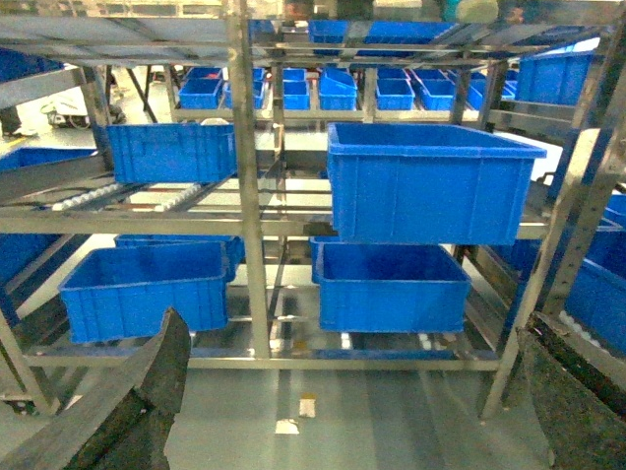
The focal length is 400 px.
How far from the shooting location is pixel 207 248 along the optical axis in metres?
1.360

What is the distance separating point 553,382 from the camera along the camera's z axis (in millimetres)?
82

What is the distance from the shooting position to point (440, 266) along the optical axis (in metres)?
1.304

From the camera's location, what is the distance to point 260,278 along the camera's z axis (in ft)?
3.078

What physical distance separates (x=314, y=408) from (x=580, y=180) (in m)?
0.961

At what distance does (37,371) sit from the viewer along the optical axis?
1105 mm

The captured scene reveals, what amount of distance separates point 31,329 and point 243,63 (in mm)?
959

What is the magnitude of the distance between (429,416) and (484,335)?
1.006ft

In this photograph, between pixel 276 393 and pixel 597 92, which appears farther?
pixel 276 393

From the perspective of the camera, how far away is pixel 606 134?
0.780m

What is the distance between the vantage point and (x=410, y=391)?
1301 mm

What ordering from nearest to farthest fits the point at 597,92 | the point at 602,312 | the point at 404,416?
the point at 597,92 < the point at 602,312 < the point at 404,416

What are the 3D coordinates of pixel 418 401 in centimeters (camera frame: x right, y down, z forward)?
(34.0, 53.7, 126.5)

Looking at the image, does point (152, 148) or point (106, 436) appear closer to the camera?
point (106, 436)

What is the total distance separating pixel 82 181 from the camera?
4.435ft

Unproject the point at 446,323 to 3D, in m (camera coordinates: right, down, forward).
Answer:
(0.385, 0.257, 1.142)

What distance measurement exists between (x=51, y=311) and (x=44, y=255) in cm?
17.7

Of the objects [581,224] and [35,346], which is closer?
[581,224]

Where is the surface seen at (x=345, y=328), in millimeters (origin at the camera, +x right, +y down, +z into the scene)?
(94, 268, 1133)

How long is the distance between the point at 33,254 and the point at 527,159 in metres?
1.351

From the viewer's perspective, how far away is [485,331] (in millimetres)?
1197

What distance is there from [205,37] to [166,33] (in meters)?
0.080

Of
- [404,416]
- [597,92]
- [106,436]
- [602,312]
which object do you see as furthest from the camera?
[404,416]
